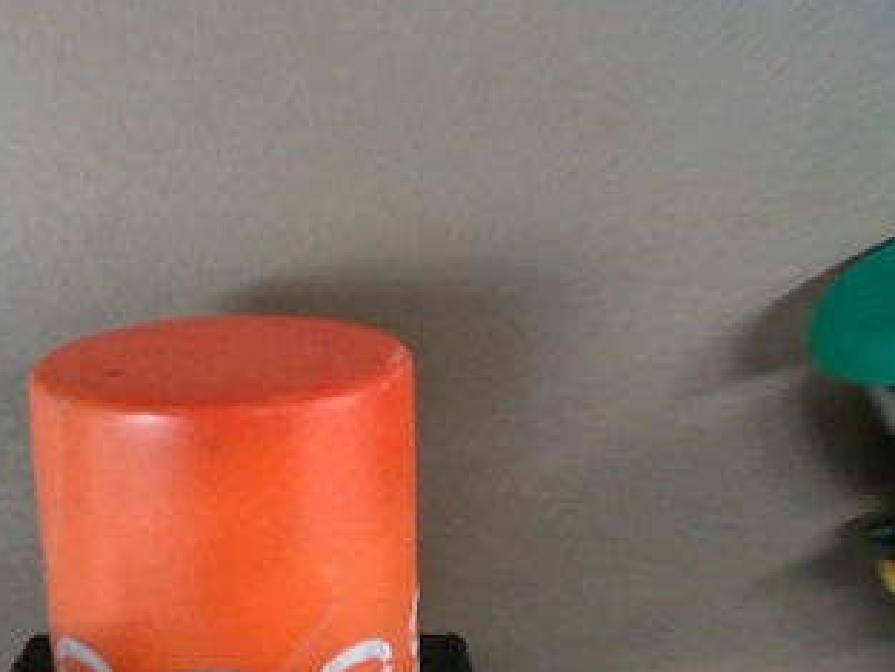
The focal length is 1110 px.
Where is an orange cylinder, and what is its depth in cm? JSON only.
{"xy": [224, 456], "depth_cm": 11.7}
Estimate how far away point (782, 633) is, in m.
0.170
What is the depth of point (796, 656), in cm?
17.0
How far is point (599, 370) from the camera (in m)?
0.165
